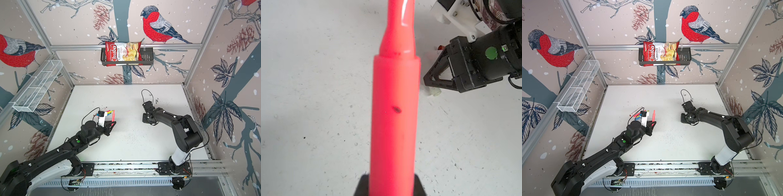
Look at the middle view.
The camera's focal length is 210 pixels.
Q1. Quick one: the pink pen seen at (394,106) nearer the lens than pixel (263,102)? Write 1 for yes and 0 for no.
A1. 1

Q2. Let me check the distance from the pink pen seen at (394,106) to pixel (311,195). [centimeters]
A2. 21

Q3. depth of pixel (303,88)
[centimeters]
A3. 28

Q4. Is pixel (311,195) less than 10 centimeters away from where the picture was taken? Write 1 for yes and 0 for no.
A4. 0

